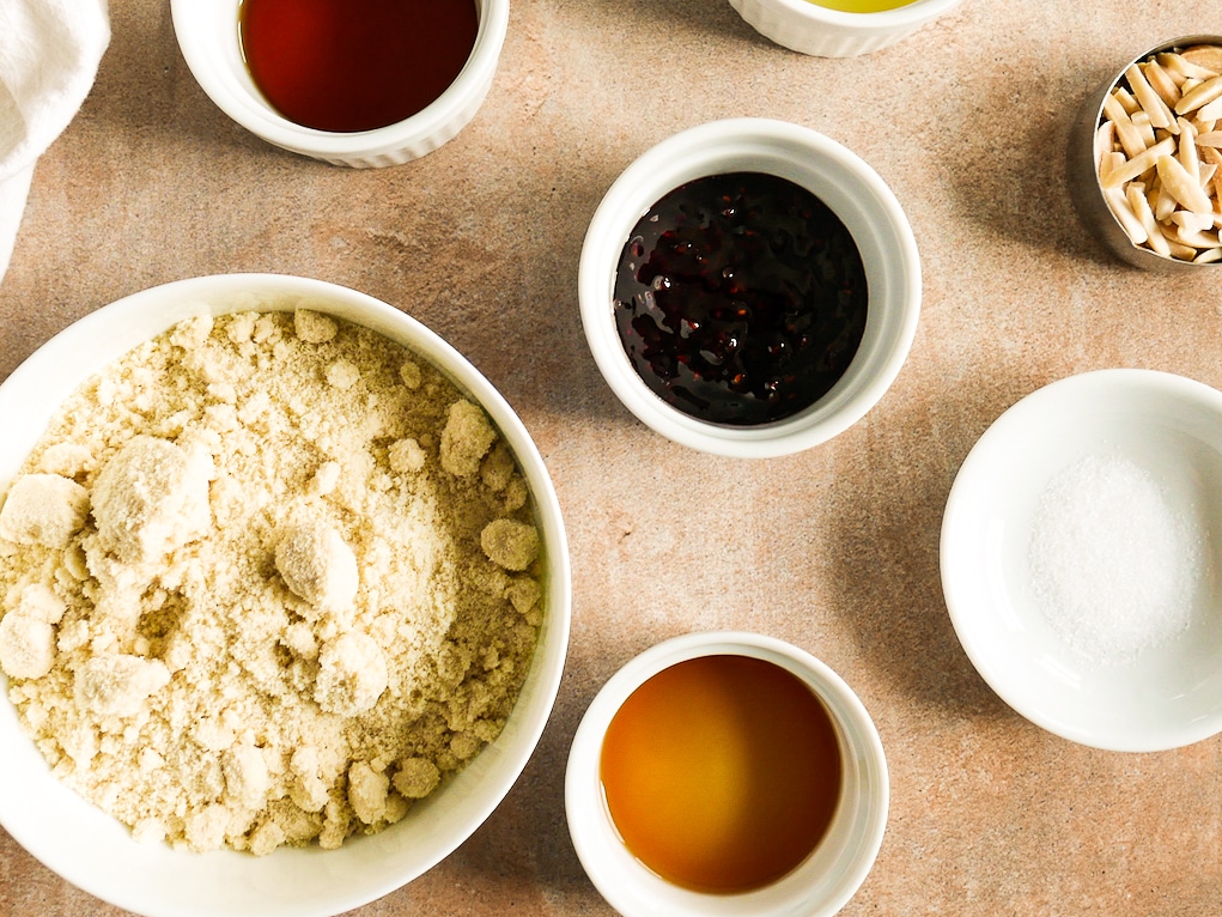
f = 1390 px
camera to the shallow white bowl near (14, 752) distance pls
0.305 m.
The spot at (19, 675) is it farther from camera than the spot at (599, 413)? Reply YES or NO.
NO.
Say the depth of the spot at (12, 545).
0.312 m.
Less than 0.51 m between the lens and the spot at (682, 311)? Reply YES or NO.
YES.
Can you estimate how far the spot at (19, 675) is from the shallow white bowl near (14, 752)?
0.017 m.
